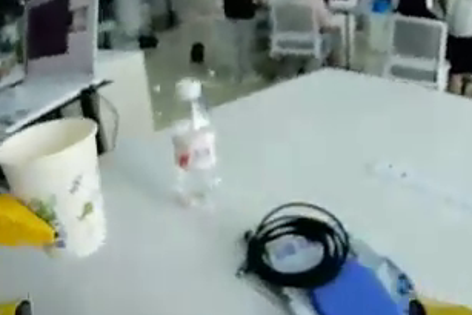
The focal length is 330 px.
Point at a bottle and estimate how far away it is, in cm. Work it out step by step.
Pixel: (192, 137)
Edges: (172, 143), (214, 140)
Size in the image = sqrt((214 - 172)^2 + (143 - 140)^2) = 42 px
Physical size ≈ 5.5 cm
Distance from the camera = focal length * physical size / size in the image = 330 * 5.5 / 42 = 43.2 cm
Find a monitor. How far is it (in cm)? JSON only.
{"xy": [60, 16], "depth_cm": 67.0}
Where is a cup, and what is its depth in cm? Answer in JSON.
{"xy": [49, 162], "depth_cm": 16.2}
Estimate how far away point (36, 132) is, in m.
0.201
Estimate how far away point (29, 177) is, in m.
0.162
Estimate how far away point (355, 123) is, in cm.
67.3
